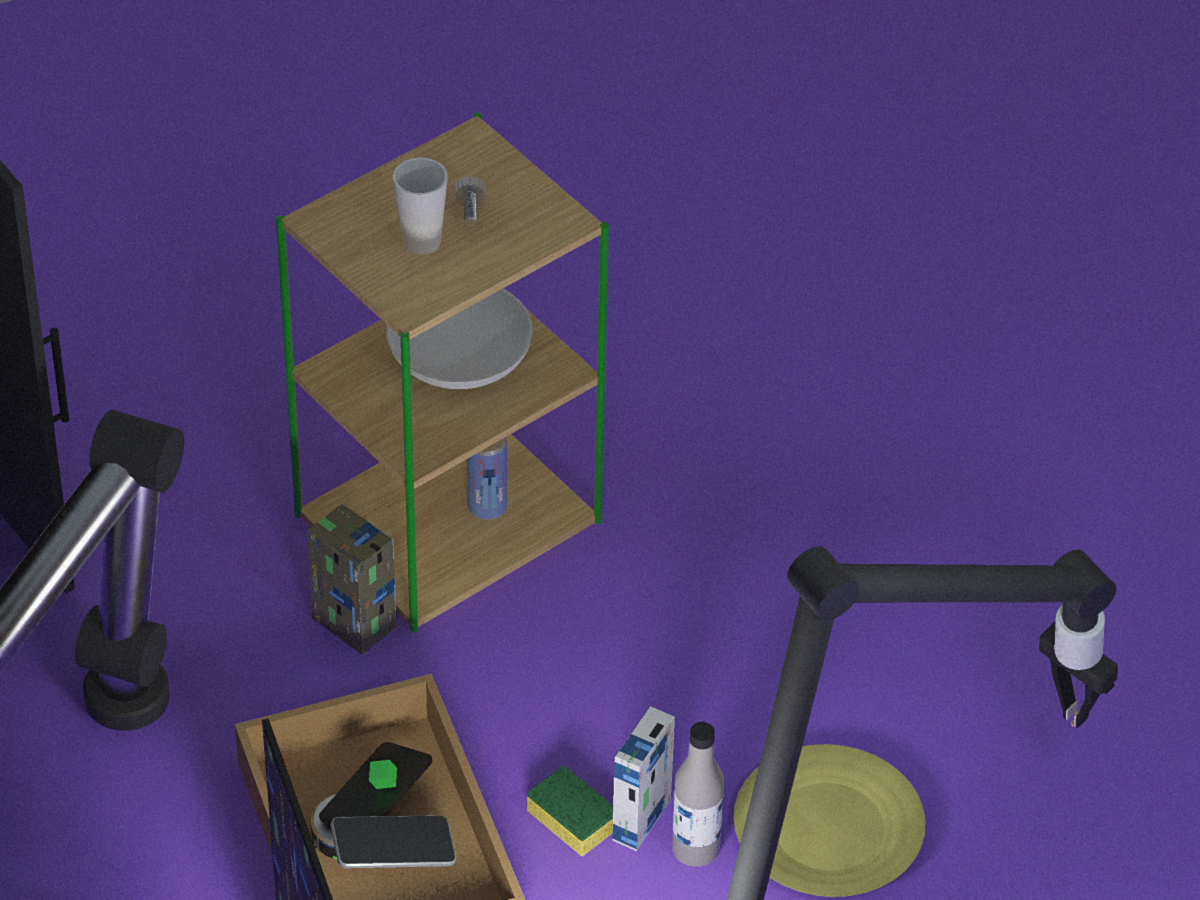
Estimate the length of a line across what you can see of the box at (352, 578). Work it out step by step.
Actual size ≈ 11.2 cm
Edge pixels: (310, 580), (394, 577)
Size in the image = √((394 − 310)² + (580 − 577)²) = 84 px
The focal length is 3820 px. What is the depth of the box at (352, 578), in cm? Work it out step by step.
Depth = focal length × actual size / size in the image = 3820 × 11.2 / 84 = 509.3 cm
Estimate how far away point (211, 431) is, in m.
5.265
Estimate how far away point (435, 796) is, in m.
4.834
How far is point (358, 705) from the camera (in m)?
4.856
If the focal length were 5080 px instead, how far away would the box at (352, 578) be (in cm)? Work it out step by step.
Depth = focal length × actual size / size in the image = 5080 × 11.2 / 84 = 677.3 cm
